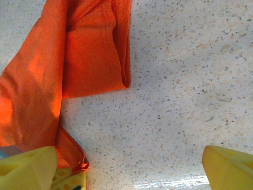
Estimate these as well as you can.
Operator: How far apart are the fingertips and the orange t-shirt at pixel (90, 56)?
(A) 98 mm (B) 146 mm (C) 66 mm (D) 44 mm
Robot: (B)
